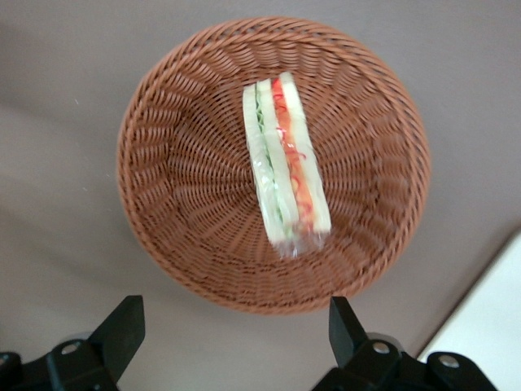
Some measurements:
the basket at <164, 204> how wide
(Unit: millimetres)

~284 mm

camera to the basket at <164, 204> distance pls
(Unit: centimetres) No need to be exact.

~35 cm

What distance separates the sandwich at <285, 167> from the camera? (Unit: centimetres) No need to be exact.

~24 cm

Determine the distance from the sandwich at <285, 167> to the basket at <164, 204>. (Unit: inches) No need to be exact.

~7 in

